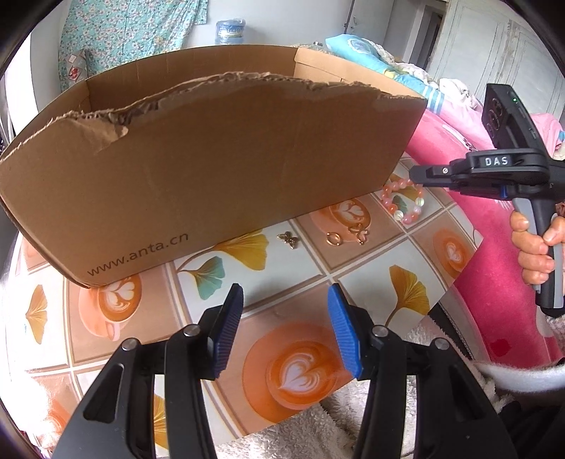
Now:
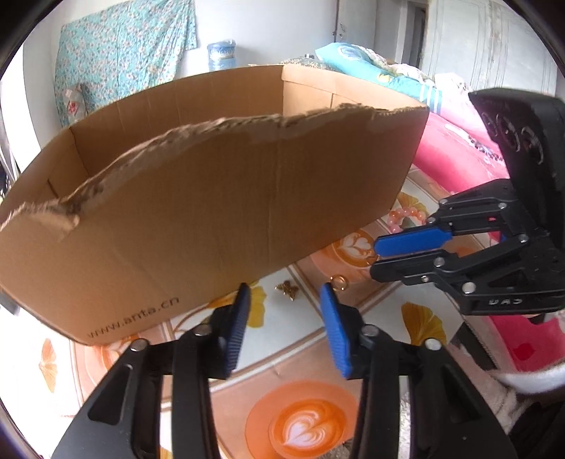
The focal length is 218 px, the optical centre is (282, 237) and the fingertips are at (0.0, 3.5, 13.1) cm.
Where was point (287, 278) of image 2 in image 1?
[288, 230]
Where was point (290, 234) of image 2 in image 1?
[298, 186]
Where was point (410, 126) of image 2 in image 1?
[409, 112]
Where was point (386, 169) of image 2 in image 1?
[383, 145]
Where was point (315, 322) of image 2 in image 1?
[312, 270]
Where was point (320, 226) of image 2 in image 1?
[322, 186]
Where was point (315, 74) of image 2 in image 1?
[328, 59]
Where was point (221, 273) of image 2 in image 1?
[234, 214]
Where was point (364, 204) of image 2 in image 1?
[361, 173]
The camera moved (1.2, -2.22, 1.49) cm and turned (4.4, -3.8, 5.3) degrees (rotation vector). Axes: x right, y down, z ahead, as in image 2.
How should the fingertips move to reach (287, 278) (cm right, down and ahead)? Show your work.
In image 1: (288, 230)
Lens distortion: small
Corrected for the turn = (288, 230) rotated by (-4.4, 3.8, -5.3) degrees = (303, 246)
Parallax in y = 246 − 278 = -32 px
Pixels from centre = 246 − 237 = 9 px
Depth = (focal length × move down − pixels from centre × move ahead) ÷ parallax = (218 × (-2.22) − 9 × 1.49) ÷ (-32) = (-483.96 − 13.41) ÷ (-32) = -497.37 ÷ (-32) = 15.5 cm
Right of the camera = (x − centre x) × depth ÷ focal length = (287 − 282) × 15.5 ÷ 218 = 0.4 cm
Down from the camera = (y − centre y) × depth ÷ focal length = (278 − 237) × 15.5 ÷ 218 = 2.9 cm
Offset = (right, down, depth) − fingertips = (0.4, 2.9, 15.5) − (0.0, 3.5, 13.1) = (0.4, -0.6, 2.4) cm
Between the fingers? no
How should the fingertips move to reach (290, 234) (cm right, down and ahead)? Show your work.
In image 1: (298, 186)
Lens distortion: small
Corrected for the turn = (298, 186) rotated by (-4.4, 3.8, -5.3) degrees = (308, 201)
Parallax in y = 201 − 234 = -33 px
Pixels from centre = 201 − 237 = -36 px
Depth = (focal length × move down − pixels from centre × move ahead) ÷ parallax = (218 × (-2.22) − (-36) × 1.49) ÷ (-33) = (-483.96 − (-53.64)) ÷ (-33) = -430.32 ÷ (-33) = 13.0 cm
Right of the camera = (x − centre x) × depth ÷ focal length = (290 − 282) × 13.0 ÷ 218 = 0.5 cm
Down from the camera = (y − centre y) × depth ÷ focal length = (234 − 237) × 13.0 ÷ 218 = -0.2 cm
Offset = (right, down, depth) − fingertips = (0.5, -0.2, 13.0) − (0.0, 3.5, 13.1) = (0.5, -3.7, -0.1) cm
Between the fingers? no
